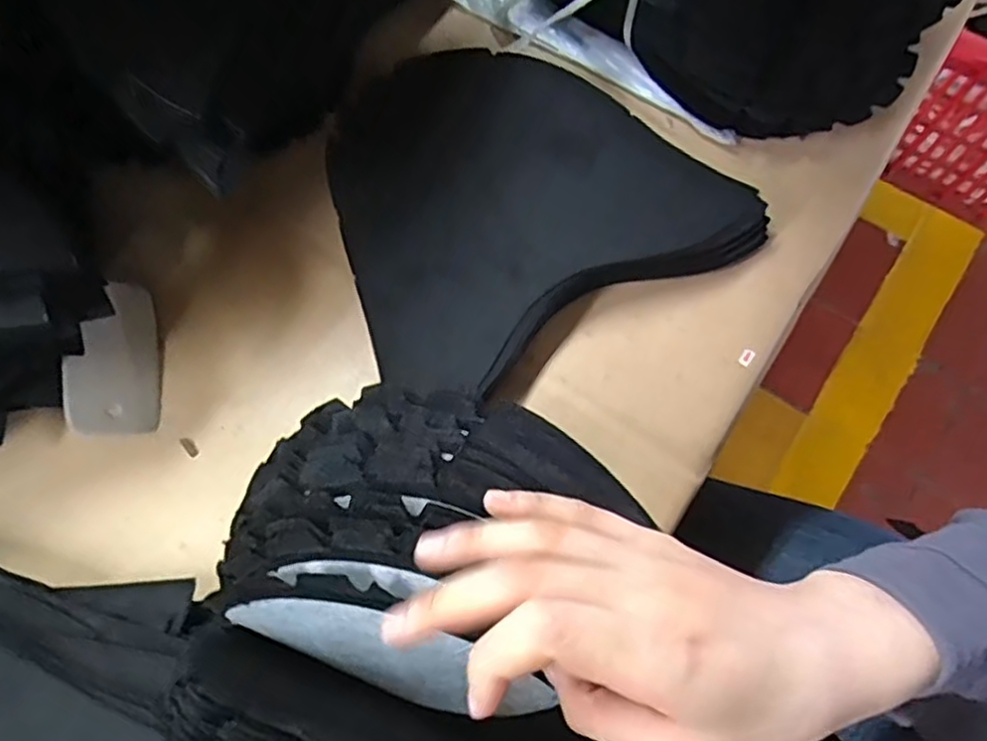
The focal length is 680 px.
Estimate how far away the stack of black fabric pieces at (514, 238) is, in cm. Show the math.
Edge pixels: (338, 222), (767, 222)
Real size ≈ 27.9 cm
Size in pixels = 767 - 338 = 429 px
Depth = focal length · real size / size in pixels = 680 · 27.9 / 429 = 44.2 cm
